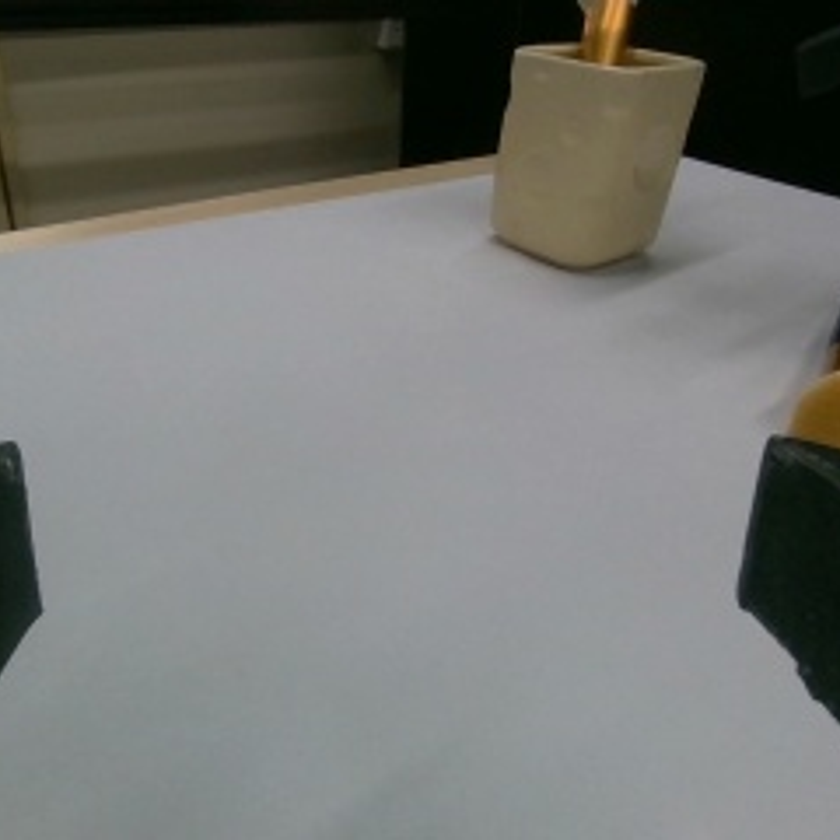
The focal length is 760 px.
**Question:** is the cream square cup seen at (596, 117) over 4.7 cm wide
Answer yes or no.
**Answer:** Yes.

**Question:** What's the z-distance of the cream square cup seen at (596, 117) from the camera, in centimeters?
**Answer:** Looks like 38.5 cm.

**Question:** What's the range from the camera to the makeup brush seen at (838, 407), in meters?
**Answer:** Close to 0.288 m.

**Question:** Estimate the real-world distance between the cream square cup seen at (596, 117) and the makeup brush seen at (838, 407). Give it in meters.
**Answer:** Best guess: 0.187 m.

